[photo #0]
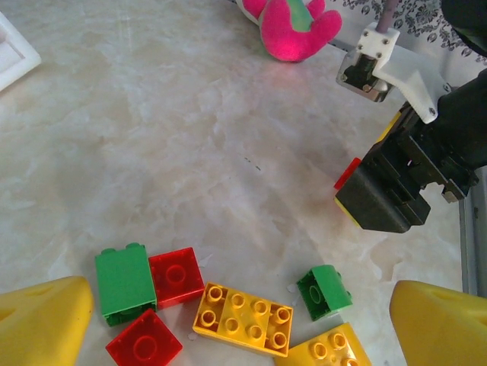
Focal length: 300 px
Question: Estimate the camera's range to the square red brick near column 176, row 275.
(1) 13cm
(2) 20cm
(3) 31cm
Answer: (2)

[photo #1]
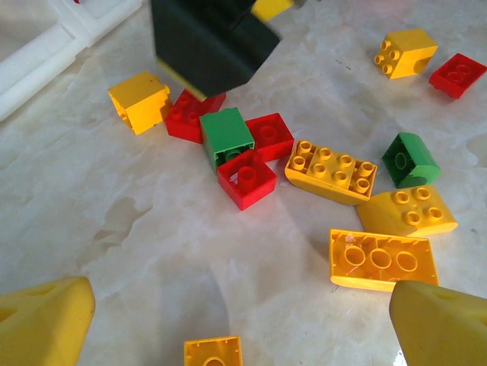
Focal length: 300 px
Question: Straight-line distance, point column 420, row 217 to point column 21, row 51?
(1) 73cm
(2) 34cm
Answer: (2)

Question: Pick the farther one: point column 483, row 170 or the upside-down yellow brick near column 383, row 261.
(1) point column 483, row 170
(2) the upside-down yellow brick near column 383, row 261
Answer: (1)

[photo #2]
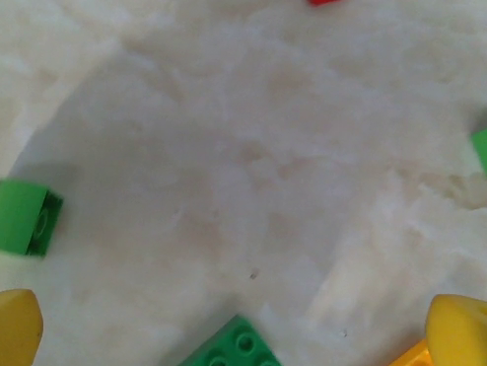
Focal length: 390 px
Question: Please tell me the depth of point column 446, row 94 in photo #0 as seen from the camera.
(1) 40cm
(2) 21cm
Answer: (2)

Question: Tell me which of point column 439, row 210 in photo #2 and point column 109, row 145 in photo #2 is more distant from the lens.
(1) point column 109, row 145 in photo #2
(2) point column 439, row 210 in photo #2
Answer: (2)

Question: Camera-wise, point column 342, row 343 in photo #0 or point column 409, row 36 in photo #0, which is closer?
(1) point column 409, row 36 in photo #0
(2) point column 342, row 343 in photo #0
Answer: (2)

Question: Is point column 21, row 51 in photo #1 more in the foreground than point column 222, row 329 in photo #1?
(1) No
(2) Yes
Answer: (1)

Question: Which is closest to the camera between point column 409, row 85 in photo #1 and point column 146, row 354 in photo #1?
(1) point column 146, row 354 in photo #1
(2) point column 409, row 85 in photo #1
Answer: (1)

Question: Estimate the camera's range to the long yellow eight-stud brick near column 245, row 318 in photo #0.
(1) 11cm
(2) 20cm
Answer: (2)

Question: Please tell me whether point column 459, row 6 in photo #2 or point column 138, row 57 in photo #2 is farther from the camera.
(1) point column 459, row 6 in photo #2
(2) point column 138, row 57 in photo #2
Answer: (1)

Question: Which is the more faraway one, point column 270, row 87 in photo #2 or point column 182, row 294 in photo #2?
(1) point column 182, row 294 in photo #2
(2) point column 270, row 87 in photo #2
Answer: (2)

